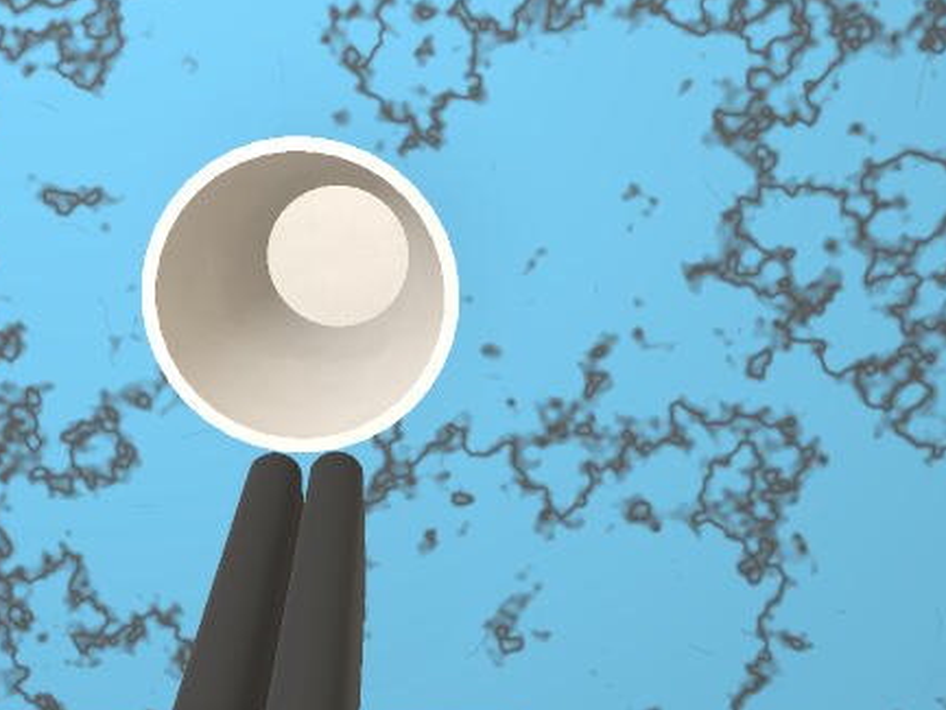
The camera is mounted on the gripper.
Need to know: does aligning with the cup require a leftward move of the jaws?

yes

In this wrist-cam shot, is the point at (652, 36) on the left or the right side of the fingers?

right

if the hand moves 0.34m straight ahead, does it still fall short of the cup

no

Side offset from my fingertips to the point at (850, 49)?

right: 0.140m

Along the approach axis only, how far from the fingertips to the point at (850, 49)?

0.174m

